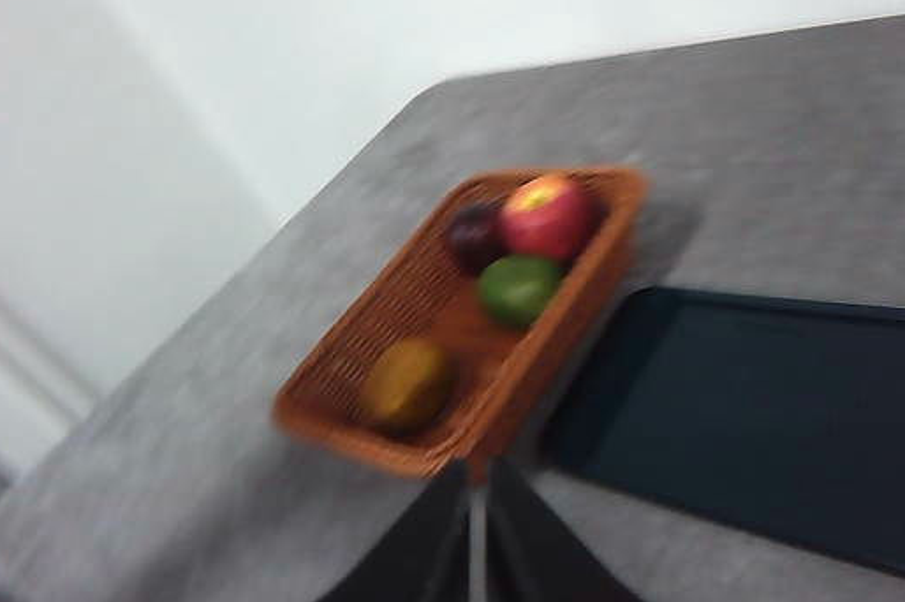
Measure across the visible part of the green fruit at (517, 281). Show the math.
Actual size ≈ 5.4 cm
Edge pixels: (498, 321), (531, 255)
Apparent size = √((531 − 498)² + (321 − 255)²) = 74 px
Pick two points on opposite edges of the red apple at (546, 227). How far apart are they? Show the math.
Actual size ≈ 6.5 cm
Edge pixels: (540, 256), (558, 175)
Apparent size = √((558 − 540)² + (256 − 175)²) = 83 px
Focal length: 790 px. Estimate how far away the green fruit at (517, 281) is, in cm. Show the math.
Depth = focal length × actual size / apparent size = 790 × 5.4 / 74 = 57.6 cm
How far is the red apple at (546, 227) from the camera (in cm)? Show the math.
Depth = focal length × actual size / apparent size = 790 × 6.5 / 83 = 61.9 cm
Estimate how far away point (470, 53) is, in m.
1.025
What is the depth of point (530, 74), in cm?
96.3
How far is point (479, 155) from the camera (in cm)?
86.3
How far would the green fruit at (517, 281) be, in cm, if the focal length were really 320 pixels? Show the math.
Depth = focal length × actual size / apparent size = 320 × 5.4 / 74 = 23.4 cm
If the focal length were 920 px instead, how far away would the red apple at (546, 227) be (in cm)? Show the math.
Depth = focal length × actual size / apparent size = 920 × 6.5 / 83 = 72.0 cm
